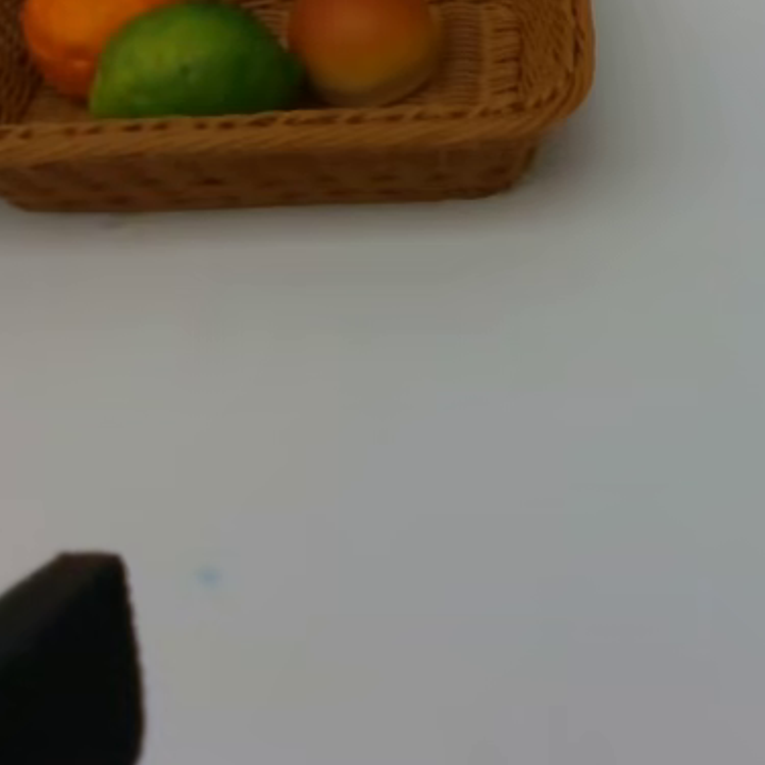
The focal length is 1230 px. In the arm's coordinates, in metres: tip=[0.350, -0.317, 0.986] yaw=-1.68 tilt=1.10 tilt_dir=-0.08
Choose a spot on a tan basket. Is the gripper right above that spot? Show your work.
Tan basket: pixel (264, 168)
Where the gripper would land: below the picture
Gap right in the picture: about -0.136 m
Gap up in the picture: about 0.302 m
Picture right, in the arm's axes = (cos(yaw), sin(yaw)) = (cos(-1.68), sin(-1.68)) = (-0.109, -0.994)
Picture up, in the arm's axes = (-sin(yaw), cos(yaw)) = (0.994, -0.109)
Move = gap right * picture right + gap up * picture up = -0.136 * (-0.109, -0.994) + 0.302 * (0.994, -0.109) = (0.315, 0.102) m
Goal = tip + move = (0.350, -0.317) + (0.315, 0.102) = (0.665, -0.215) m
Distance to move = sqrt(0.315^2 + 0.102^2) = 0.331 m
Lined up (within 0.02 m)? 0.331 >= 0.02, so no
